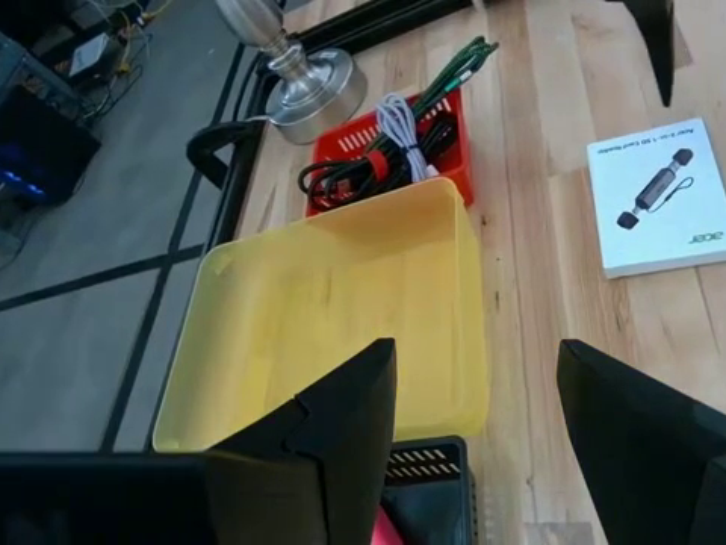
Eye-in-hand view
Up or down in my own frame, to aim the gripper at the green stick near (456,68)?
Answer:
up
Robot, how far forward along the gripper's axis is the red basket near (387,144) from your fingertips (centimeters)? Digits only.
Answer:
36.6
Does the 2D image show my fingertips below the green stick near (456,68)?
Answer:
yes
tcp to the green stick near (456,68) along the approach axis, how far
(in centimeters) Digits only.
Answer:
34.4
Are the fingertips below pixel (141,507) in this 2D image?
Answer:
no
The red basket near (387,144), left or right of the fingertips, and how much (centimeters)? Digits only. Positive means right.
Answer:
-5.5
